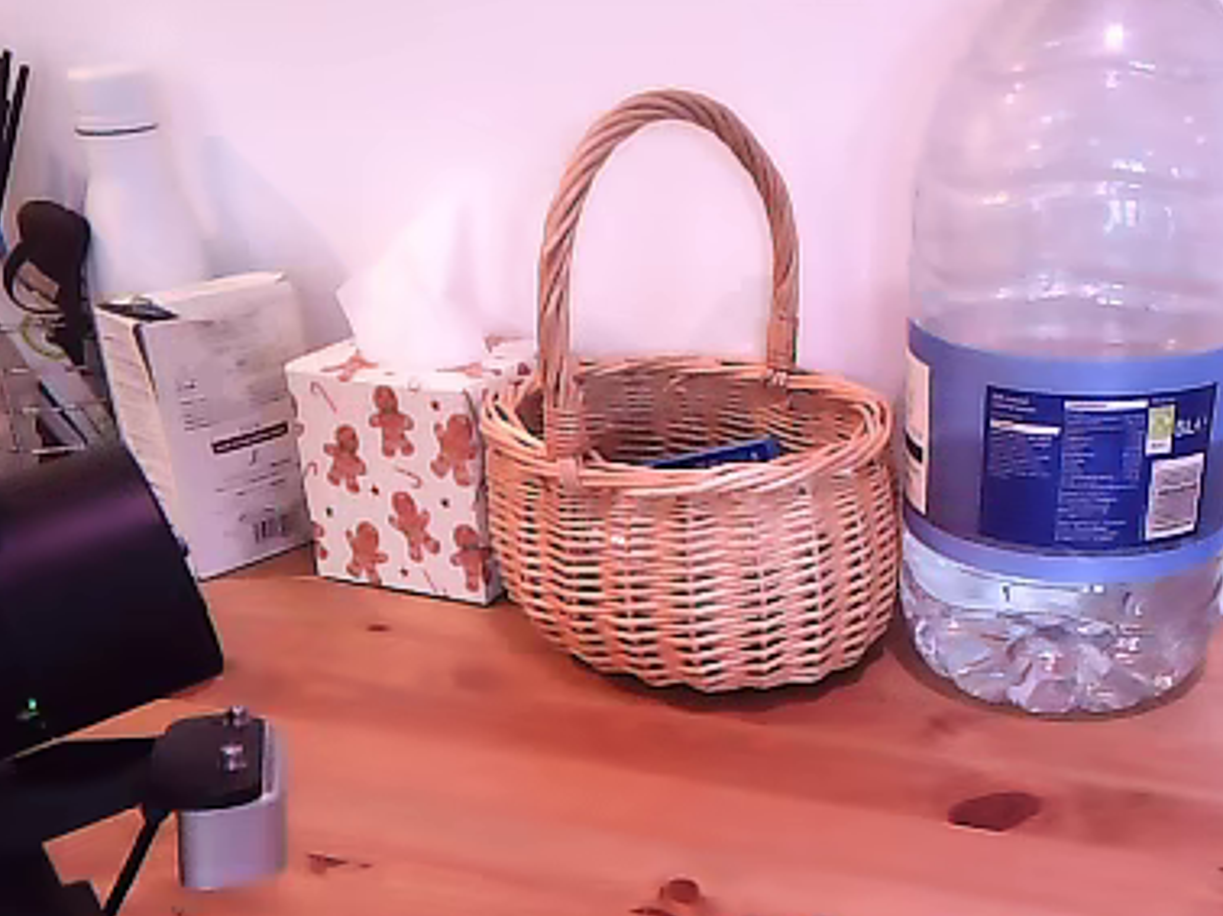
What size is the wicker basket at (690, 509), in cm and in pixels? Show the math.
True span ≈ 27.4 cm
Opposite edges: (660, 88), (706, 692)
Apparent span = √((706 - 660)² + (692 - 88)²) = 606 px
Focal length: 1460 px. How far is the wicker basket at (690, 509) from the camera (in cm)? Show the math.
Depth = focal length × true span / apparent span = 1460 × 27.4 / 606 = 66.0 cm
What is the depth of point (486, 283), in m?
0.817
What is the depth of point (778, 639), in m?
0.677
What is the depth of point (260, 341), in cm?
81.3
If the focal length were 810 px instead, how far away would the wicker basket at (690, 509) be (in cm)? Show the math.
Depth = focal length × true span / apparent span = 810 × 27.4 / 606 = 36.6 cm
